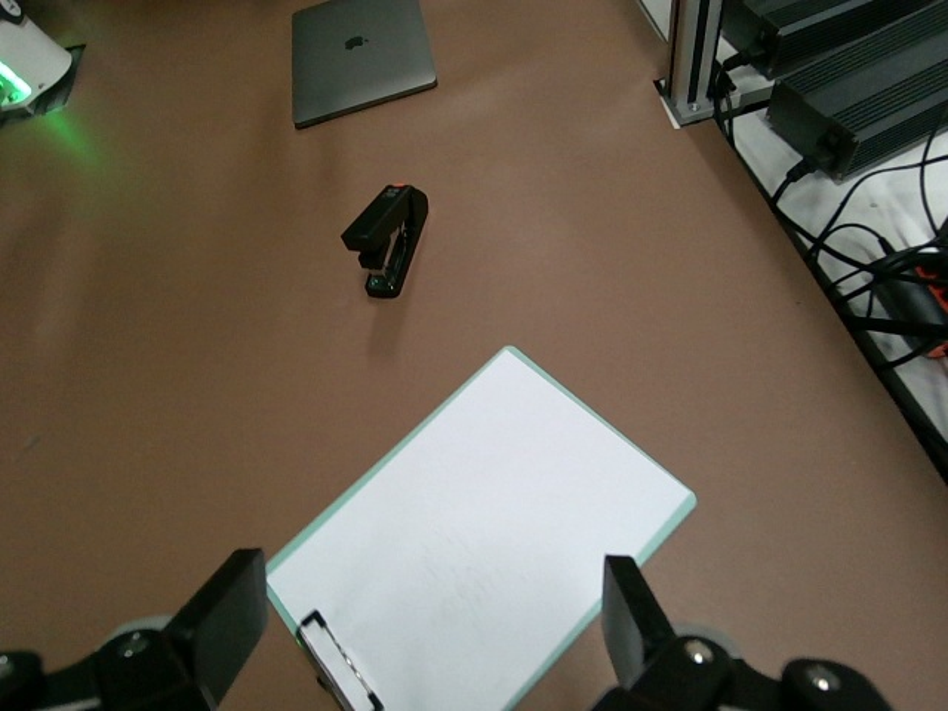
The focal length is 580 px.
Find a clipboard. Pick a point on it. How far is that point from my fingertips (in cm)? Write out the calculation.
Where the fingertips would meet: pixel (439, 566), depth ≈ 16.4 cm
Clipboard: pixel (433, 593), depth ≈ 45.6 cm
Ahead = object depth − fingertip depth = 45.6 − 16.4 = 29.2 cm
Right of the fingertips ≈ -2.5 cm
Down from the fingertips ≈ 12.8 cm
Distance = √(ahead² + right² + down²) = √(29.2² + (-2.5)² + 12.8²) = 32.0 cm
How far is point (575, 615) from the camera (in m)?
0.428
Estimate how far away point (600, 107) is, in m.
0.708
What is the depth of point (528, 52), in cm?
79.2
